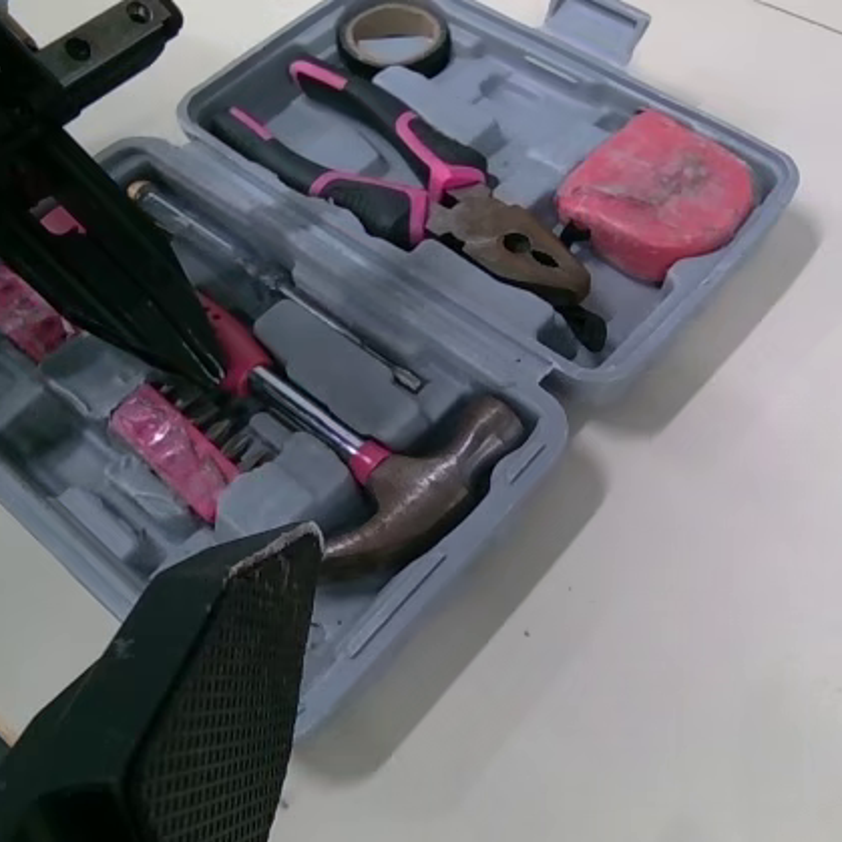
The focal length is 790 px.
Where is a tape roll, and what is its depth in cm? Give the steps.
Location: (384, 35)
Endpoints: (336, 39), (451, 39)
Span in pixels = 451 - 336 = 115 px
Physical span ≈ 4.5 cm
Distance = focal length · physical span / span in pixels = 790 · 4.5 / 115 = 30.9 cm
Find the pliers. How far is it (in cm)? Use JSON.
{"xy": [455, 212], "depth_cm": 26.1}
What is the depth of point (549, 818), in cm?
19.0
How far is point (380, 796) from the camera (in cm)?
19.1
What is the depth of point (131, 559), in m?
0.209
